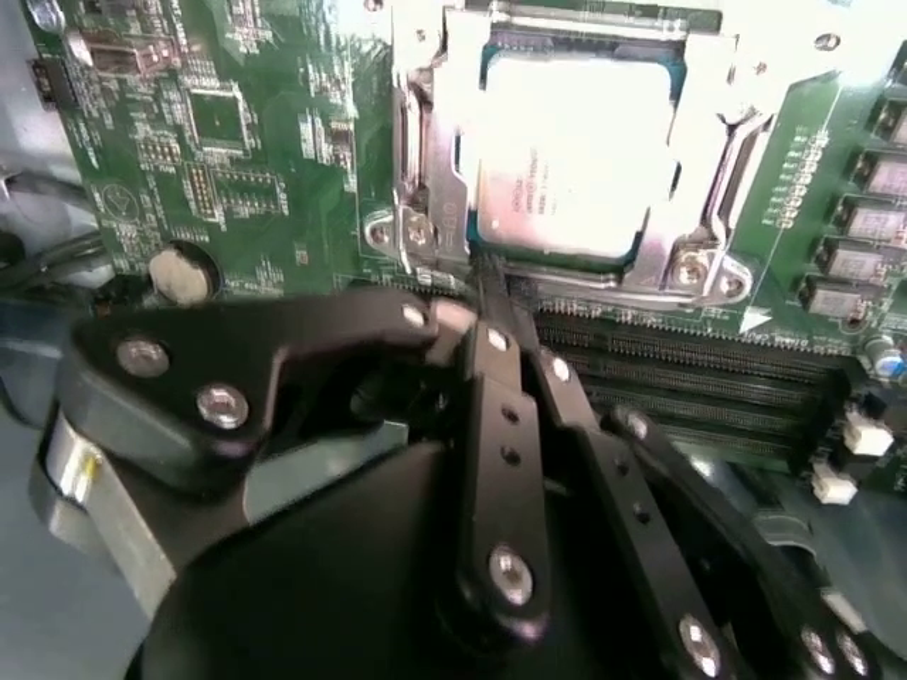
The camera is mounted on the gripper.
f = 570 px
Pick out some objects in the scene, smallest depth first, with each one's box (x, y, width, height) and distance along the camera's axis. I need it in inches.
metal CPU socket bracket: [364, 0, 481, 309]; 4.5 in
silver CPU processor: [364, 0, 481, 309]; 4.9 in
green motherboard: [33, 0, 874, 353]; 5.9 in
black RAM slot: [660, 419, 138, 53]; 6.7 in

